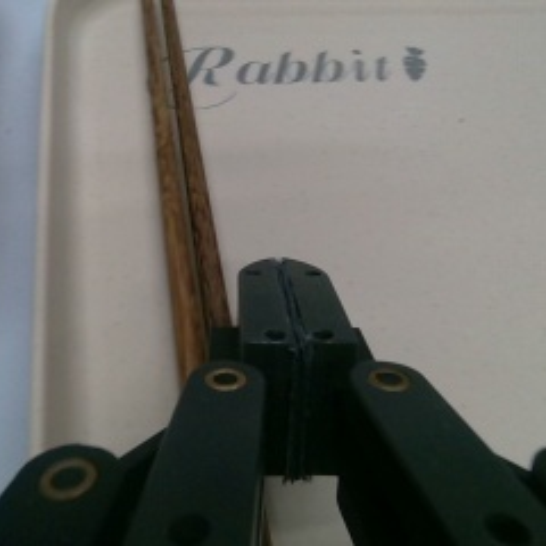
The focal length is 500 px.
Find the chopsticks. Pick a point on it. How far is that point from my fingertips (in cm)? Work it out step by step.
Where the fingertips would meet: at (250, 251), depth ~ 10.8 cm
Chopsticks: at (185, 171), depth ~ 13.8 cm
Ahead = object depth - fingertip depth = 13.8 - 10.8 = 3.0 cm
Right of the fingertips ~ -1.7 cm
Down from the fingertips ~ -2.4 cm
Straight-line distance = sqrt(ahead**2 + right**2 + down**2) = sqrt(3.0**2 + (-1.7)**2 + (-2.4)**2) = 4.2 cm
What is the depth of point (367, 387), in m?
0.068
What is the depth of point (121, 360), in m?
0.109
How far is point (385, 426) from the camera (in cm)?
6.0
